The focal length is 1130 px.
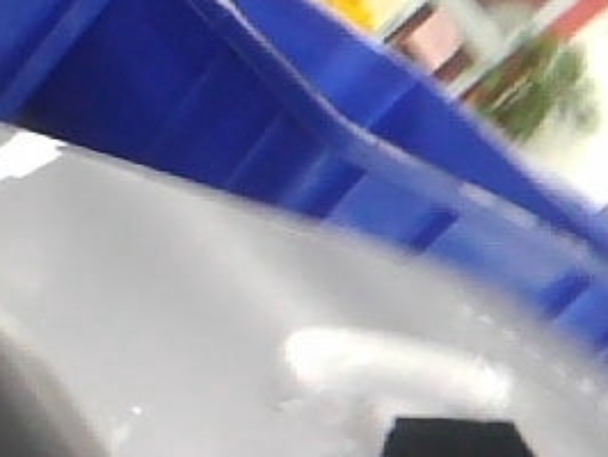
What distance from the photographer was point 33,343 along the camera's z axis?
7.54 inches

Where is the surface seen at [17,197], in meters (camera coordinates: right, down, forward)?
(-0.061, -0.007, 0.237)

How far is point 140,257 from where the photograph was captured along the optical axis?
0.845 feet

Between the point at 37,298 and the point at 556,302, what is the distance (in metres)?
0.71

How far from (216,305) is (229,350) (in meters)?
0.02

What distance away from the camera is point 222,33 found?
2.208ft

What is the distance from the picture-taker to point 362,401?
29.4cm

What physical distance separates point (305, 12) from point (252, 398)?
71.0cm

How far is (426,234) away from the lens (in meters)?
0.73

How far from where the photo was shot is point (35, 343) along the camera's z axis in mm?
192

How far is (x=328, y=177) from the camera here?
0.67 meters

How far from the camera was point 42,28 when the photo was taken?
621mm

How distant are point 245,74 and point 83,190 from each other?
425mm

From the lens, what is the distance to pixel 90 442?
0.17 m

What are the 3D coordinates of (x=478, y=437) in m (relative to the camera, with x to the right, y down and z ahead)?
(0.017, 0.020, 0.114)

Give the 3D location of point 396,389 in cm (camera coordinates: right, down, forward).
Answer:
(2.4, 4.4, 31.5)
